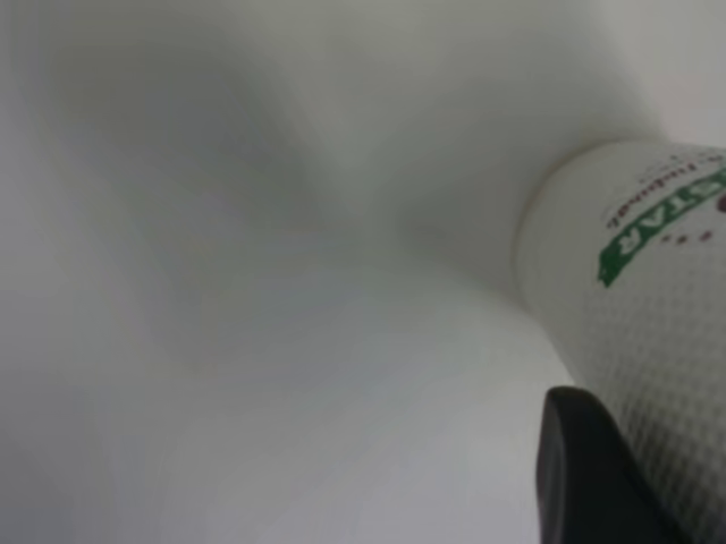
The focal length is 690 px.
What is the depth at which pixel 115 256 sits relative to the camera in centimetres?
19.4

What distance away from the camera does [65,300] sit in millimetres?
194

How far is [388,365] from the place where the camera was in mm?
219

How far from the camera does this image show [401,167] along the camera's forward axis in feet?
0.663

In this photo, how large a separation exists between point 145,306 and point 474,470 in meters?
0.120

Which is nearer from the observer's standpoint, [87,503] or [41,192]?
[41,192]

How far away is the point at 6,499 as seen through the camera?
20.7cm

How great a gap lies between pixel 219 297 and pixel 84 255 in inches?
1.49

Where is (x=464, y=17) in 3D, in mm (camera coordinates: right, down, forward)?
(26, -73, 194)

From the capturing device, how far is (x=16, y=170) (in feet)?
0.599

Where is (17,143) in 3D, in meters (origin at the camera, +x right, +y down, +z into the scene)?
(-0.091, -0.035, 0.181)

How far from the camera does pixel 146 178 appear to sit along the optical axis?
0.621 feet

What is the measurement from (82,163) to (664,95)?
0.553 feet

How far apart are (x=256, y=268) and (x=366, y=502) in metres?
0.089

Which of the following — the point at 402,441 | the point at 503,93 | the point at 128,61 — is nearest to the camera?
the point at 128,61

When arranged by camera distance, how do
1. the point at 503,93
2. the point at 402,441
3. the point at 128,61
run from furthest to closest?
the point at 402,441
the point at 503,93
the point at 128,61

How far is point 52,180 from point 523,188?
133 millimetres

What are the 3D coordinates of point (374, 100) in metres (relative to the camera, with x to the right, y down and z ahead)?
(0.001, -0.051, 0.195)

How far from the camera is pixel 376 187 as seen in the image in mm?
202

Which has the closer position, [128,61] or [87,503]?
[128,61]

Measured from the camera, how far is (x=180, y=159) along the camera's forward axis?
190 millimetres

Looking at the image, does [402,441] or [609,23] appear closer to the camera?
[609,23]

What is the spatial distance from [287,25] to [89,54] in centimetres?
5.1
